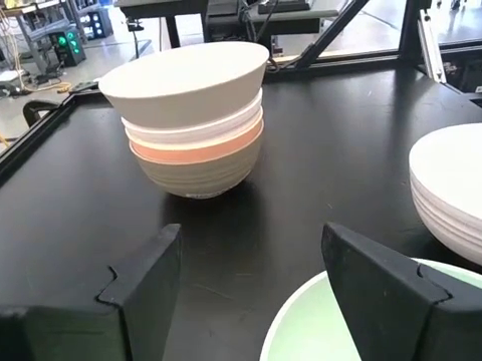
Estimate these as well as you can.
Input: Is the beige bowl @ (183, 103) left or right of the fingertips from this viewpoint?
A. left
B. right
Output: A. left
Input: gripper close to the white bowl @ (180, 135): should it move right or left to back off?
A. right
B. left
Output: A. right
